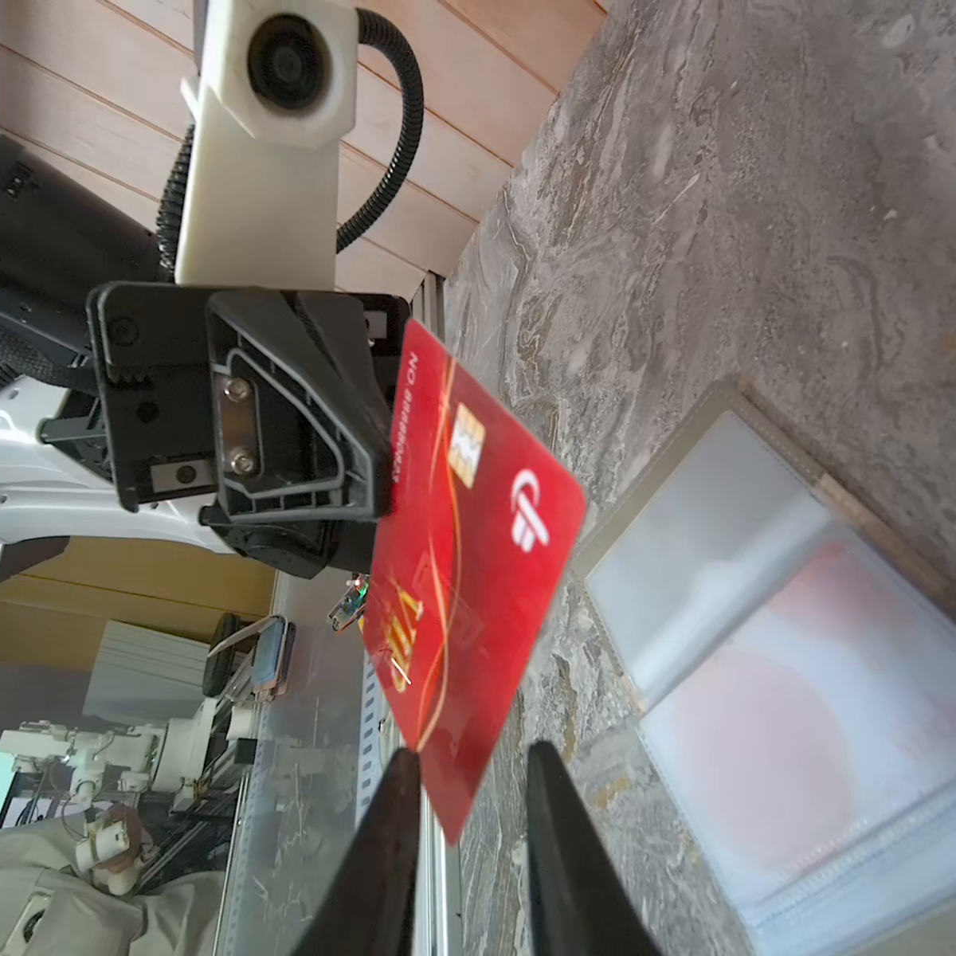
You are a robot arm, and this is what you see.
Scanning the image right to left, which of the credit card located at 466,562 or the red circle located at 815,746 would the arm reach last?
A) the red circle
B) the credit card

B

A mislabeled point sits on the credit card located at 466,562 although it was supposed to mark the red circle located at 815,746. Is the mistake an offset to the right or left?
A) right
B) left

B

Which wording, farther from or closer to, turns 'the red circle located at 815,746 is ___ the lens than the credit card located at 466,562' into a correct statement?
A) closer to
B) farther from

B

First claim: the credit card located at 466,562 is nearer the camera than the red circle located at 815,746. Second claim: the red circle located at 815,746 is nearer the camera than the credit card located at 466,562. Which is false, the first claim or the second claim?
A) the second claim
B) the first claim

A

